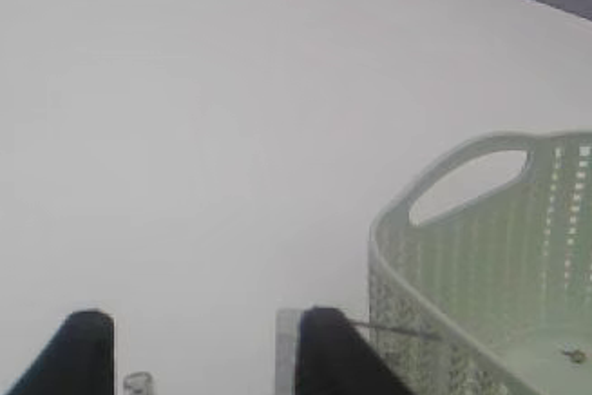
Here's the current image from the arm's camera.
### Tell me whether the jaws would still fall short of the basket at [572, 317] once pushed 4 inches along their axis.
yes

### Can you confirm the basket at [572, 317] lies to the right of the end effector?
yes

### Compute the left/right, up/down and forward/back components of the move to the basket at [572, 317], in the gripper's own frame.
6.2 inches right, 5.3 inches down, 8.9 inches forward

